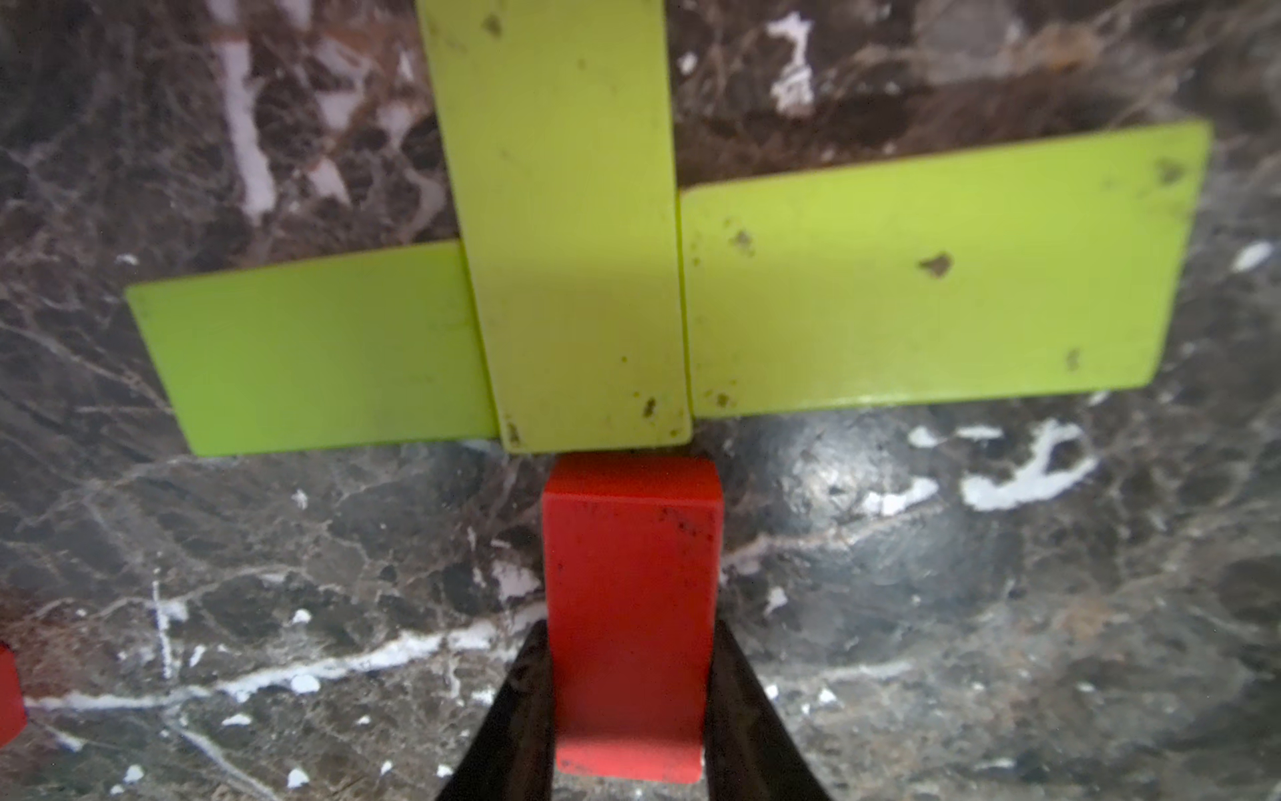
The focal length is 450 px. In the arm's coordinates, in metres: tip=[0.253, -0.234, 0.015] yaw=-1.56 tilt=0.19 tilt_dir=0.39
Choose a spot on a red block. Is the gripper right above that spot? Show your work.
Red block: at (634, 512)
Spot straight below the gripper: (629, 642)
Gap right in the image ≈ 0.002 m
Gap up in the image ≈ 0.038 m
Image right, in the arm's axes = (cos(yaw), sin(yaw)) = (cos(-1.56), sin(-1.56)) = (0.011, -1.000)
Image up, in the arm's axes = (-sin(yaw), cos(yaw)) = (1.000, 0.011)
Move = gap right × image right + gap up × image up = 0.002 × (0.011, -1.000) + 0.038 × (1.000, 0.011) = (0.038, -0.002) m
Goal = tip + move = (0.253, -0.234) + (0.038, -0.002) = (0.291, -0.236) m
Distance to move = √(0.038² + (-0.002)²) = 0.038 m
Lined up (within 0.02 m)? 0.038 ≥ 0.02, so no
